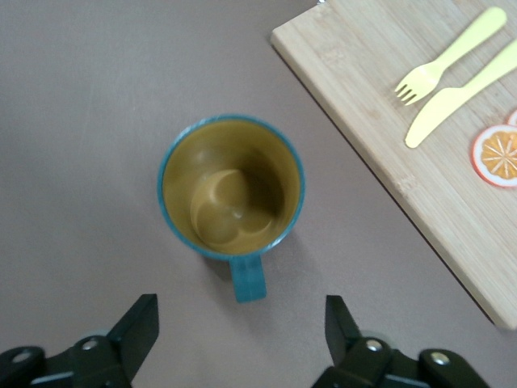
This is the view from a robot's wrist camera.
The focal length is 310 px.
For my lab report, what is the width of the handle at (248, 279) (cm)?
1.8 cm
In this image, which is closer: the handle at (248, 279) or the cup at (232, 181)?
The handle is in front.
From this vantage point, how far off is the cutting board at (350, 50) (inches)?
Close to 11.5 in.
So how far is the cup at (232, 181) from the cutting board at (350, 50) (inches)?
Straight line: 6.6 in.
